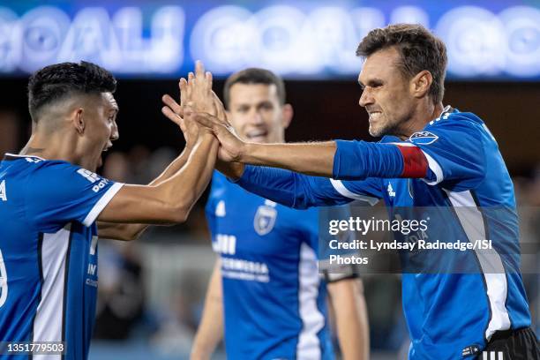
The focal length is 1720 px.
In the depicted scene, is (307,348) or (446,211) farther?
(307,348)

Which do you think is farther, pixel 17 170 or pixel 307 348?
pixel 307 348

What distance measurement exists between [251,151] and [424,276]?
99 cm

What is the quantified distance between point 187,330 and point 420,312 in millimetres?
11874

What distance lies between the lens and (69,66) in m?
7.57

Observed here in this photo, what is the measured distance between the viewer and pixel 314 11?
20.7m

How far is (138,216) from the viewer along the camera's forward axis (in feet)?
22.6

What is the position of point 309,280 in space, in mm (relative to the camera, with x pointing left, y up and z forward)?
(-226, -575, 9875)

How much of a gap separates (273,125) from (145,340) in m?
8.47

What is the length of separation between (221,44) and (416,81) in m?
13.6

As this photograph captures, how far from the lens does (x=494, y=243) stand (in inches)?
287

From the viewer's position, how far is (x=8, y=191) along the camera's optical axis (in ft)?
22.3

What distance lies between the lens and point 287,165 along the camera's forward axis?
682 cm

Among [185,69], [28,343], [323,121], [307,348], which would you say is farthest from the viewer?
[323,121]

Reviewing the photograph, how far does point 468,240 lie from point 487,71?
13.6 metres

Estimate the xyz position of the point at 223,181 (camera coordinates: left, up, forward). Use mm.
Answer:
(291, -8, 10789)

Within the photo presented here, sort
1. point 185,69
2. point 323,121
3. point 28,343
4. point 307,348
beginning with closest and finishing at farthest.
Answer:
point 28,343, point 307,348, point 185,69, point 323,121

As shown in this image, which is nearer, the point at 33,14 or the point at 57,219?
the point at 57,219

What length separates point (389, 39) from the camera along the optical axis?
7746 mm

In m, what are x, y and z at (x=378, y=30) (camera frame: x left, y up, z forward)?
(-0.50, 0.69, 7.89)

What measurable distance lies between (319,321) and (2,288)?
11.0 feet

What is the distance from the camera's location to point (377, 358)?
57.2ft

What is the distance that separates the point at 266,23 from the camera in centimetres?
2103
